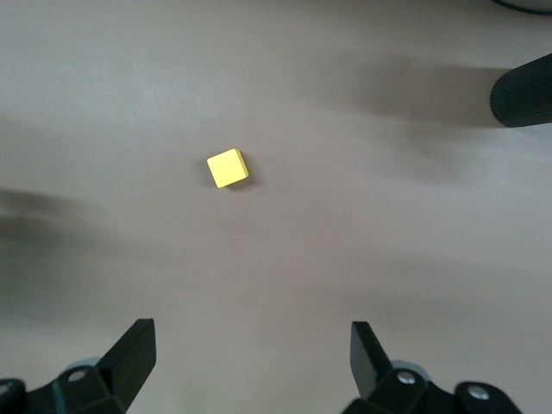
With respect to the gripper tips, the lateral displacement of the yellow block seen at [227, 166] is 6.6 centimeters left.
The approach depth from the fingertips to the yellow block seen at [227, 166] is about 37.7 centimeters.
